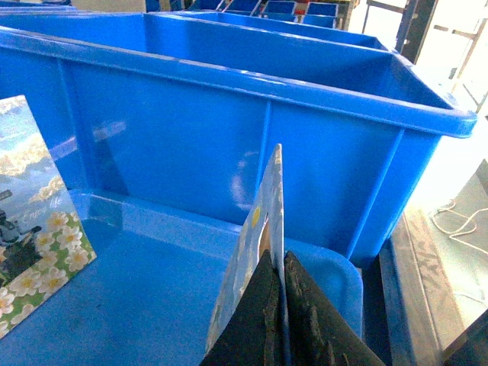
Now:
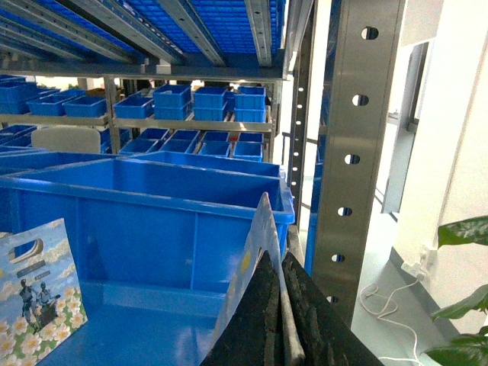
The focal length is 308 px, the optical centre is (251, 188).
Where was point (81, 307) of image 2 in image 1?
[83, 240]
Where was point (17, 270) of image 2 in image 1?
out of view
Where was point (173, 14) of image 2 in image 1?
out of view
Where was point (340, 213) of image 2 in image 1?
out of view
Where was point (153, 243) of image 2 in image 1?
[191, 149]
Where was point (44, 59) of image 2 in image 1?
out of view
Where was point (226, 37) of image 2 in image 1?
out of view
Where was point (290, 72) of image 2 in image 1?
out of view
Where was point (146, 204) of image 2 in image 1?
[175, 77]
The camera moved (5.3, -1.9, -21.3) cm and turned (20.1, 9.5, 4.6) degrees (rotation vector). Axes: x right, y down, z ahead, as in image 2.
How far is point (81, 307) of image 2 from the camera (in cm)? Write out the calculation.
Match in image 1: (83, 240)
Lens distortion: small
With the camera's turn undone = (83, 240) rotated by (-20.1, -9.5, -4.6) degrees = (-14, 400)
Parallax in x = -14 − 81 = -95 px
Pixels from centre = -14 − 251 = -265 px
Depth = (focal length × move right − pixels from centre × move ahead) ÷ parallax = (308 × 5.3 − (-265) × (-21.3)) ÷ (-95) = (1632.4 − 5644.5) ÷ (-95) = -4012.1 ÷ (-95) = 42.2 cm
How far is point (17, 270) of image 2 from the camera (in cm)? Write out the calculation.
Match in image 1: out of view, so can't triangulate
Depth ≈ 34.6 cm
